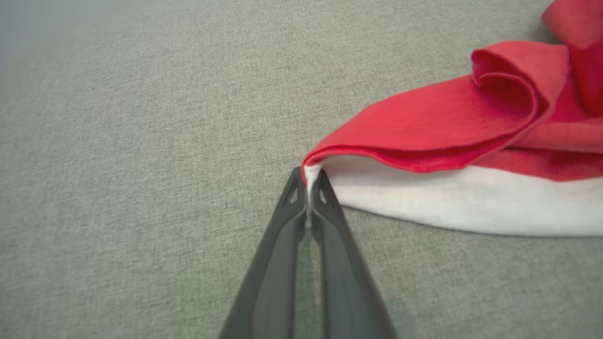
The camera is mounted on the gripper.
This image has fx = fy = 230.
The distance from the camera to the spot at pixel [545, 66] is 0.09 m.
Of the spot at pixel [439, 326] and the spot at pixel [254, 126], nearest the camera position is the spot at pixel [439, 326].
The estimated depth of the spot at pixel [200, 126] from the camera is 0.13 m.
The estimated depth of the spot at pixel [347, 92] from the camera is 0.13 m.
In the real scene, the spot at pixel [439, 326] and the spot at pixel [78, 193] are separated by 0.18 m, point to point.
